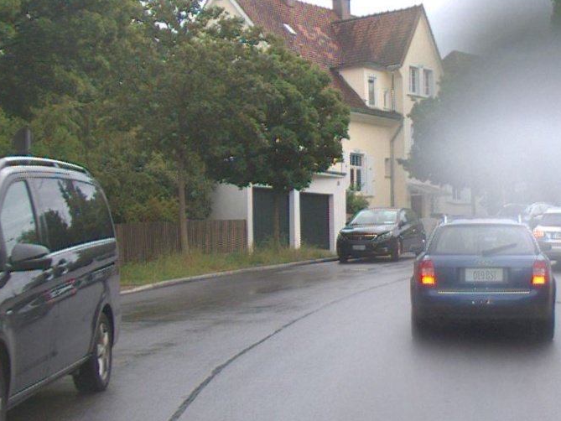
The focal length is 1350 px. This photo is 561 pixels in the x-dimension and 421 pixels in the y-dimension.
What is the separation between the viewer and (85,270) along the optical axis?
434 inches

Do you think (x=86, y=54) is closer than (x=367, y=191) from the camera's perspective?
Yes

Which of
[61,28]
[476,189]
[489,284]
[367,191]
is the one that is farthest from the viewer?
[367,191]

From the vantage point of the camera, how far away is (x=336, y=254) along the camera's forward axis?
40764mm

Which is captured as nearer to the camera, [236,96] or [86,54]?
[86,54]

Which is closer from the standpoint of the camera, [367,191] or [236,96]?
[236,96]

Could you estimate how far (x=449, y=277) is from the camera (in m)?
15.1

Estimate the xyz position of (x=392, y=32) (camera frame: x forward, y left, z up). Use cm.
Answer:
(5901, -491, 744)

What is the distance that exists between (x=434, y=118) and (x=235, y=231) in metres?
11.5

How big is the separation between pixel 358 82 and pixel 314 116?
1994 centimetres

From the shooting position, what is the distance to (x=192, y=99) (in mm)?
32590

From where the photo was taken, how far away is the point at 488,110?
1988 inches

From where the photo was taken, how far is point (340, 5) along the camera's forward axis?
208 feet

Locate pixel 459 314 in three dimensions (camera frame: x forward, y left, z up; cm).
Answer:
(1506, -200, -112)

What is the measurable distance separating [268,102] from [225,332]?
15608mm

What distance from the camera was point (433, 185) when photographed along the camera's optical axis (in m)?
58.9

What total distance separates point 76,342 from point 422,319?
5.91 metres

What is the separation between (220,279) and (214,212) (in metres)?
13.6

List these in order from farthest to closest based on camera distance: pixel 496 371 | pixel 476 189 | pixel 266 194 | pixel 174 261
pixel 476 189, pixel 266 194, pixel 174 261, pixel 496 371

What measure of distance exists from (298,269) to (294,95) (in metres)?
4.98

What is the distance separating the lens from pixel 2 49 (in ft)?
68.3

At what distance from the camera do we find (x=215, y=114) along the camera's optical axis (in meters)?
32.4

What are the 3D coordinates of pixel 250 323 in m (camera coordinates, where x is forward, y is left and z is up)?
(18.97, 0.41, -1.49)
